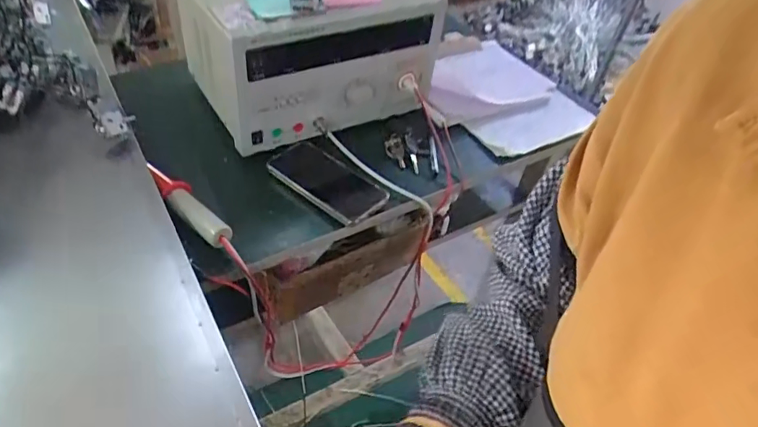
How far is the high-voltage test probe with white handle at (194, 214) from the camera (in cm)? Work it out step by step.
Endpoints: (173, 189), (228, 240)
True size ≈ 9.0 cm
Apparent size = √((228 − 173)² + (240 − 189)²) = 75 px
Focal length ≈ 530 px
Depth = focal length × true size / apparent size = 530 × 9.0 / 75 = 63.6 cm
